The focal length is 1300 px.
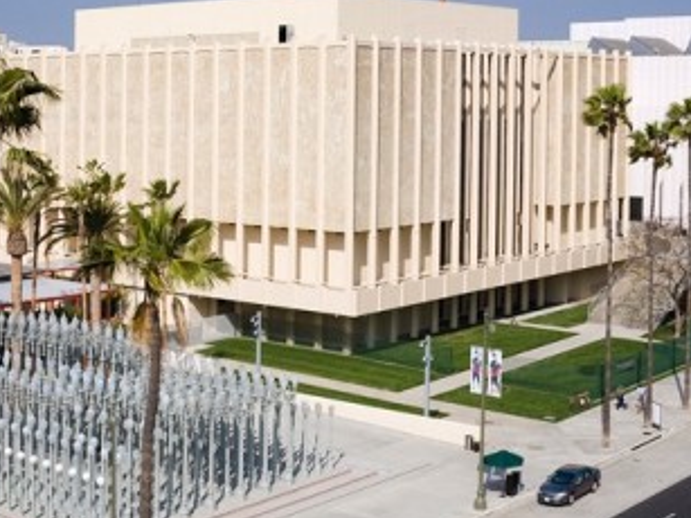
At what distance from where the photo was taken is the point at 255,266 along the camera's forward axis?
74837 mm

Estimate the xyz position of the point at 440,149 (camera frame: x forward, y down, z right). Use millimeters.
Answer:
(75672, -6328, 5408)

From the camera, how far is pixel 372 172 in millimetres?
70744

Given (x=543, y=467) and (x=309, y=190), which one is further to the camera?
(x=309, y=190)

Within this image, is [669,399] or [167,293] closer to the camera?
[167,293]

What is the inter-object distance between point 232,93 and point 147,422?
4861cm

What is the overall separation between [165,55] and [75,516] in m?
40.3

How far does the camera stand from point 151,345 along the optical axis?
26.8 m

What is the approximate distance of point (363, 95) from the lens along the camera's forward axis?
70002 millimetres

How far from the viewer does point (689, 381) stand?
6442 centimetres

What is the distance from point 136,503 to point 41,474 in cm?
352

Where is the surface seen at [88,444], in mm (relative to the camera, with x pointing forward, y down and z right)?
(41997, 6076, -8384)

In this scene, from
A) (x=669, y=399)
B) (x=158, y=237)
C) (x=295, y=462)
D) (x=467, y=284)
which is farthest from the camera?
(x=467, y=284)

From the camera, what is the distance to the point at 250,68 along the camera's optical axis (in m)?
73.4

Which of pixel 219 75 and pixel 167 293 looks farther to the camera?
pixel 219 75

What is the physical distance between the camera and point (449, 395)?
211 ft

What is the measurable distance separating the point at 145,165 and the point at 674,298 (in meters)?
31.7

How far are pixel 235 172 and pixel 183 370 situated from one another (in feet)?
87.8

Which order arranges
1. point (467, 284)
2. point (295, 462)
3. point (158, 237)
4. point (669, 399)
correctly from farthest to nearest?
point (467, 284)
point (669, 399)
point (295, 462)
point (158, 237)

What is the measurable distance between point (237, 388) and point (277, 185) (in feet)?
85.6

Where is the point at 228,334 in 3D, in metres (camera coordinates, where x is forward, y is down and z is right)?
(78.11, 4.55, -7.08)

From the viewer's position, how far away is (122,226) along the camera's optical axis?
67962 millimetres

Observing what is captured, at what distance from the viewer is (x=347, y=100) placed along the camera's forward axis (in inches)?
2714
